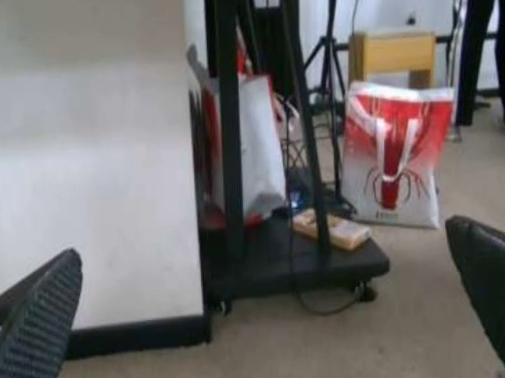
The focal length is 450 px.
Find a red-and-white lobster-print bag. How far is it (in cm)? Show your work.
Position in the image: (397, 125)
Edge pixels: (345, 150), (439, 158)
Apparent size = sqrt((439 - 345)**2 + (158 - 150)**2) = 94 px
Actual size ~ 26.5 cm
Distance = focal length * actual size / apparent size = 450 * 26.5 / 94 = 126.9 cm
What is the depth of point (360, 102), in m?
1.354
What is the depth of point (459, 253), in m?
0.115
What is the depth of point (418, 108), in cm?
129.0
